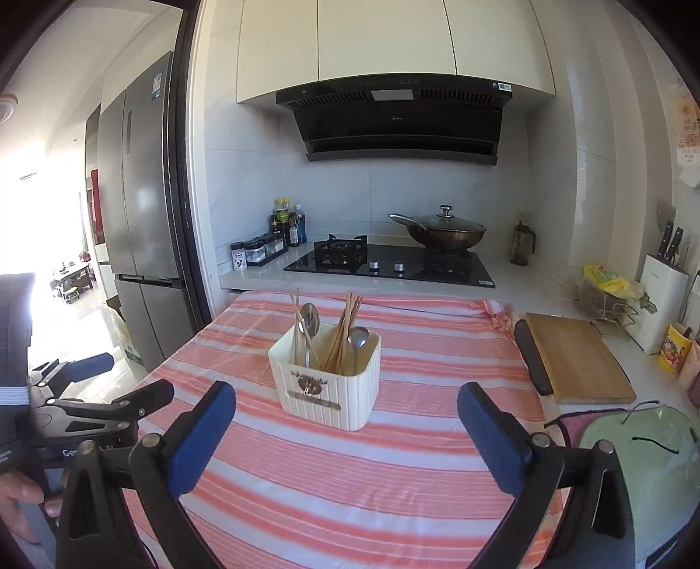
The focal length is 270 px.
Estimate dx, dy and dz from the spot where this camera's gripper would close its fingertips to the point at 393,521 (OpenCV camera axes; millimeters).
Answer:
(61, 244, 127)

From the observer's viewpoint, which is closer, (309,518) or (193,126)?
(309,518)

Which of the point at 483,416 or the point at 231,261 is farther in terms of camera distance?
the point at 231,261

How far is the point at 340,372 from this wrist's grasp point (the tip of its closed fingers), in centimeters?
31.8

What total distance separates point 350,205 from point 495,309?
88.1 centimetres

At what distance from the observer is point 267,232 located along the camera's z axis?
1252mm

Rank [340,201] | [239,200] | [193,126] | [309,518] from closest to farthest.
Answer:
[309,518] → [193,126] → [239,200] → [340,201]

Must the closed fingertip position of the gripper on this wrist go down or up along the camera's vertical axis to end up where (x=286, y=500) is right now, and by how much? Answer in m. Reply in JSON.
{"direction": "down", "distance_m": 0.233}

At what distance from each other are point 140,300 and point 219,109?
3.478 feet

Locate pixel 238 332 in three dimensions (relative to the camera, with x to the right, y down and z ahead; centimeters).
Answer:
(-29.2, 8.2, 69.1)

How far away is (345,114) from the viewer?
3.025ft

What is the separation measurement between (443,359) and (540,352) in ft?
0.726

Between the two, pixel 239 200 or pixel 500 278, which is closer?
pixel 500 278

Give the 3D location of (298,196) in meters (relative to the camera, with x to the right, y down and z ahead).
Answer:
(-0.249, -0.559, 1.328)

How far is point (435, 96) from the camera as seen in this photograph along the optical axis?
2.421 feet

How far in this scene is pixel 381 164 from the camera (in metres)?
1.148

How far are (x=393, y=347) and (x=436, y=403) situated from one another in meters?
0.192

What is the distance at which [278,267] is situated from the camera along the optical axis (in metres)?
1.014

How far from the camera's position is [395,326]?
2.280ft

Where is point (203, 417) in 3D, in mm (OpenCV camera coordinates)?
(-56, 45, 88)

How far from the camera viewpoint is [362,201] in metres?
1.254

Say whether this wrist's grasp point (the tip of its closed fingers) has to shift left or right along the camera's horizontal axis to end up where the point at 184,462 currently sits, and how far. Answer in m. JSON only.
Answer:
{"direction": "left", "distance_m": 0.056}

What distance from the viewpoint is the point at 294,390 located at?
1.322ft

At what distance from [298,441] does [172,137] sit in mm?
1028

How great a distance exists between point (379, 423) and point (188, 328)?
1.018 metres

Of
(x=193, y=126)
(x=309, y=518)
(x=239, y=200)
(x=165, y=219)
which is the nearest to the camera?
(x=309, y=518)

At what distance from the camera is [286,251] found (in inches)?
48.68
